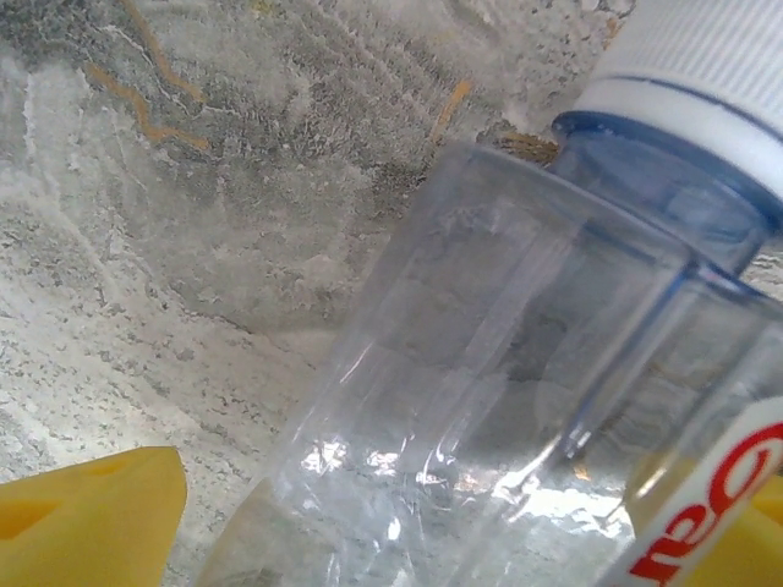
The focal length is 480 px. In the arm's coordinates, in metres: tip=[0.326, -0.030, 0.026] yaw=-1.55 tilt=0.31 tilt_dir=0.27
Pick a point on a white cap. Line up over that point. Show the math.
White cap: pixel (691, 67)
Where the gripper would land: (407, 452)
Error right in the picture ≈ 0.045 m
Error up in the picture ≈ 0.071 m
Picture right, in the arm's axes = (cos(yaw), sin(yaw)) = (cos(-1.55), sin(-1.55)) = (0.021, -1.000)
Picture up, in the arm's axes = (-sin(yaw), cos(yaw)) = (1.000, 0.021)
Move = error right · picture right + error up · picture up = 0.045 · (0.021, -1.000) + 0.071 · (1.000, 0.021) = (0.072, -0.044) m
Target = tip + move = (0.326, -0.030) + (0.072, -0.044) = (0.398, -0.074) m
Distance to move = √(0.072² + (-0.044)²) = 0.084 m
Already lined up (within 0.02 m)? 0.084 ≥ 0.02, so no
